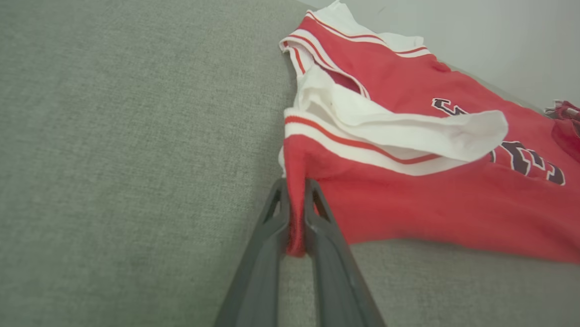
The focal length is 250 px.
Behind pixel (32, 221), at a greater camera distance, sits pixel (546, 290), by 71 mm.
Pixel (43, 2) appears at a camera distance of 151 mm.
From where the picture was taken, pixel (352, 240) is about 125 mm away.
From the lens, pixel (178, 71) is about 148 mm away.
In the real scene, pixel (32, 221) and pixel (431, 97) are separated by 283 mm, point to point.
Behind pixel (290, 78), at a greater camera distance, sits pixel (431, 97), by 47 mm.
